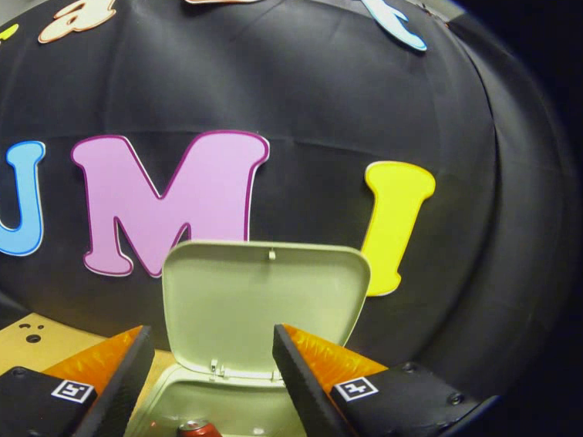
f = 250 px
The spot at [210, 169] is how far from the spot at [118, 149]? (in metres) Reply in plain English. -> It's about 0.166 m.
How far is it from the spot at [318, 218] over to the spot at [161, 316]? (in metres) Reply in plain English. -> Around 0.404 m.
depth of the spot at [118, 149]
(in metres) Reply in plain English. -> It's 0.322 m away.
